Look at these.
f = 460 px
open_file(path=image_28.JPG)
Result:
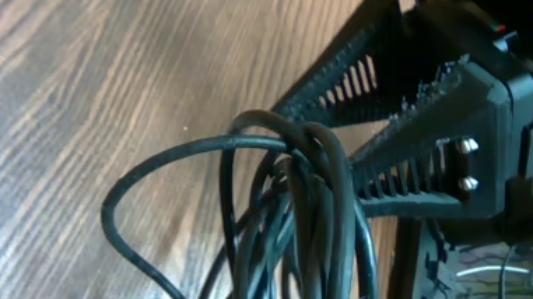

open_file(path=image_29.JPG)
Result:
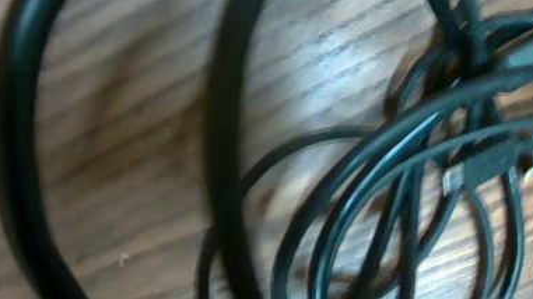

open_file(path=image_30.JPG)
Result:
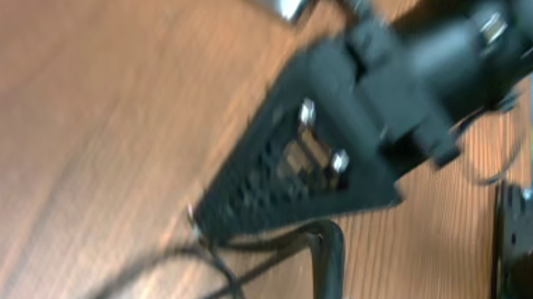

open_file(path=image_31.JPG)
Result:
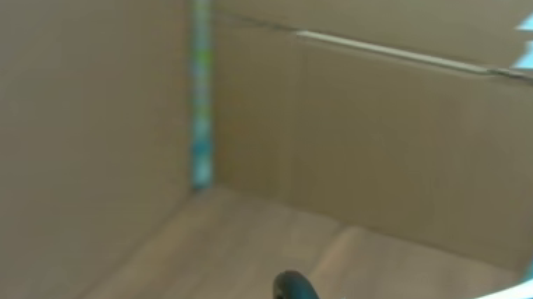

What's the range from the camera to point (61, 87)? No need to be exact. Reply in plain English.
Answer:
The distance from the camera to point (61, 87) is 0.73 meters.
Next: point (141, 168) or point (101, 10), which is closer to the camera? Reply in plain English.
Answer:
Of point (101, 10) and point (141, 168), the one nearer the lens is point (101, 10).
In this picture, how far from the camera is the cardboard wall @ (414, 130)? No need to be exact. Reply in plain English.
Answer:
The camera sees the cardboard wall @ (414, 130) at a depth of 0.94 meters.
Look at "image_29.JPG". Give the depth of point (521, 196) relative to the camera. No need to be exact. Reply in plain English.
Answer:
Along the camera's viewing axis, point (521, 196) is 0.15 meters out.
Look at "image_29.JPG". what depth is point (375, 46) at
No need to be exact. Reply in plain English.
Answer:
Relative to the camera, point (375, 46) sits at a depth of 0.14 meters.
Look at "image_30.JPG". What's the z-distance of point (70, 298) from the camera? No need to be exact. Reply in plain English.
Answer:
Seen from the camera, point (70, 298) lies at a depth of 0.42 meters.
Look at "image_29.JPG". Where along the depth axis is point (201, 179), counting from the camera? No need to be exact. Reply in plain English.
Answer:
The distance between the camera and point (201, 179) comes out to 0.14 meters.
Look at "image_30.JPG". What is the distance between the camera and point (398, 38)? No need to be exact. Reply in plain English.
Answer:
From where the picture was taken, point (398, 38) is about 0.19 meters away.
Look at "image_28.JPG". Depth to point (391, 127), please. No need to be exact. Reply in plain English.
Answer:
As far as I can tell, point (391, 127) is 0.16 meters from the camera.
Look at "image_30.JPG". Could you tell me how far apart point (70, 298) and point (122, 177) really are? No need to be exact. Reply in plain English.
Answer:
As the crow flies, point (70, 298) to point (122, 177) is 0.13 meters.
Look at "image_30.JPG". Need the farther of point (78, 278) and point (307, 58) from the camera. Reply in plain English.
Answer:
Between point (78, 278) and point (307, 58), the one lying at greater depth is point (78, 278).
